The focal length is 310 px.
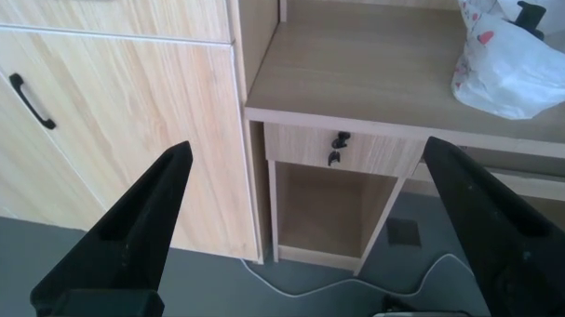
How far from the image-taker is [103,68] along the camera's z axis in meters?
0.49

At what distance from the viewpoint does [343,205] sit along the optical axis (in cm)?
104.3

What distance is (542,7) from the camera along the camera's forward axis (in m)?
0.49

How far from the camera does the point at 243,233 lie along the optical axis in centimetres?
83.9

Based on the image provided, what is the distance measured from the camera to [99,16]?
0.42 metres

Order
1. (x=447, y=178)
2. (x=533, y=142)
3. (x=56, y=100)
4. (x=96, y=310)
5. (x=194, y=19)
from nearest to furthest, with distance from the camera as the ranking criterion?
(x=96, y=310) < (x=447, y=178) < (x=194, y=19) < (x=533, y=142) < (x=56, y=100)

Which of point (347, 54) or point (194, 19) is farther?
point (347, 54)

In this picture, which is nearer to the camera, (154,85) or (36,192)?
(154,85)

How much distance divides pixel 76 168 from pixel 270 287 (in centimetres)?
66.3

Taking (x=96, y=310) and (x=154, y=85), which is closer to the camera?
(x=96, y=310)

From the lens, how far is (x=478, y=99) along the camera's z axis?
0.50m

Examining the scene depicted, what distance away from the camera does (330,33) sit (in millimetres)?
678

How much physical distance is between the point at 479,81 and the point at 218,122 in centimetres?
44.2

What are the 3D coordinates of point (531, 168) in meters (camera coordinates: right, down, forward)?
(0.460, 0.019, 0.563)

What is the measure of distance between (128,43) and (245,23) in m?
0.18

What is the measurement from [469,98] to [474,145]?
82 mm

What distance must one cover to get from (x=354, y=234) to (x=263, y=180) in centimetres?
41.8

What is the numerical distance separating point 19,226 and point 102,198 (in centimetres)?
55.5

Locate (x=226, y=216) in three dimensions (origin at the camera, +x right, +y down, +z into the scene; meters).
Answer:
(-0.143, 0.150, 0.777)

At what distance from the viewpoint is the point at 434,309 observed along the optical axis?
95.3 centimetres

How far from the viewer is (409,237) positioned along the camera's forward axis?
1.09 meters

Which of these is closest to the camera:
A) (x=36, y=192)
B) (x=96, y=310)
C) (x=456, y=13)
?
(x=96, y=310)

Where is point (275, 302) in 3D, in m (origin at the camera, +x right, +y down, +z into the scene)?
(-0.020, 0.463, 0.959)
